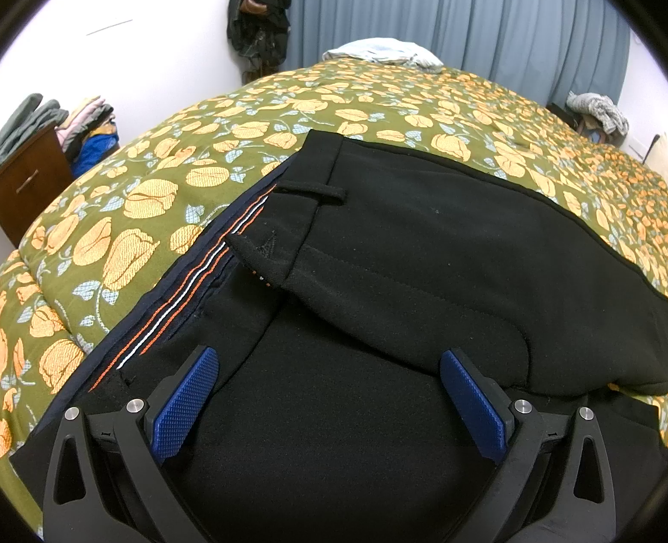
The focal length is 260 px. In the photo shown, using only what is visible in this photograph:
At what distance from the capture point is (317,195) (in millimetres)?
159

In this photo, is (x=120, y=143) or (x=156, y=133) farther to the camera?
(x=120, y=143)

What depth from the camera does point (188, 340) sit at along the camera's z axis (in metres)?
0.098

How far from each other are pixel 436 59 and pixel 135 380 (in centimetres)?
135.0

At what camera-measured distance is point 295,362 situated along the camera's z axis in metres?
0.099

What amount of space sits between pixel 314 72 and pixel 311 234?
646 millimetres

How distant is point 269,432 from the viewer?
3.12 inches

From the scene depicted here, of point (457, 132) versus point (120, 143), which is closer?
point (457, 132)

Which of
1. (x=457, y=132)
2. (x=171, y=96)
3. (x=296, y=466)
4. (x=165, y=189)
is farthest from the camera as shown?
(x=171, y=96)

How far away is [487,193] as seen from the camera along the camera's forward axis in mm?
185

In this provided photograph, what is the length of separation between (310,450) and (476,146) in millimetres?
315

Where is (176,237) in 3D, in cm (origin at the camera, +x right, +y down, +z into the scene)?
(-9.9, -2.2, 14.5)

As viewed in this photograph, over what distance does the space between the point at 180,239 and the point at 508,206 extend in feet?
0.797

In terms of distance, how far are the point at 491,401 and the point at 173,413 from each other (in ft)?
0.328

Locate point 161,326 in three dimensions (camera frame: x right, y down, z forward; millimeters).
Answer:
(-80, 26, 102)

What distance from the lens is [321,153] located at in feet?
0.655

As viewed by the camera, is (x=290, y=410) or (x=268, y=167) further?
(x=268, y=167)

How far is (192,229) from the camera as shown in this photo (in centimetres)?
15.2

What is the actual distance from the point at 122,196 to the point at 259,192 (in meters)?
0.136

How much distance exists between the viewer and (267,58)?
1.497 metres

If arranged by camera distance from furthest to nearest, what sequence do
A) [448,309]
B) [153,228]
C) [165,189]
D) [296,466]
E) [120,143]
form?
[120,143], [165,189], [153,228], [448,309], [296,466]

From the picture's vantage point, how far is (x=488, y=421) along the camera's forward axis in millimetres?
61

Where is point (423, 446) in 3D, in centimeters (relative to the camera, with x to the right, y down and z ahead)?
(3.3, 6.4, 7.7)
